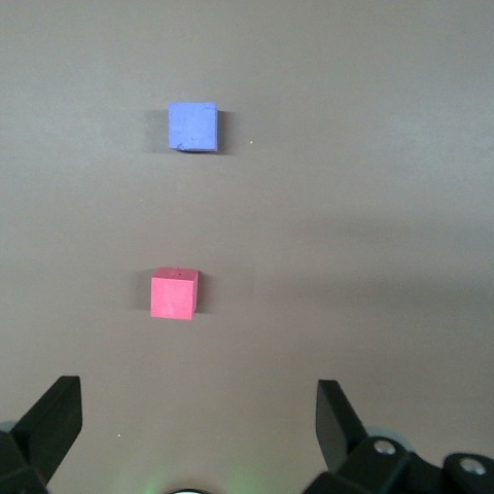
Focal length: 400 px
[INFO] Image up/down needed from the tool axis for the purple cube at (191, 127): Up
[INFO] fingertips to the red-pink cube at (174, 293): 409 millimeters
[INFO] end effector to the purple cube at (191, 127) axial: 372 millimeters
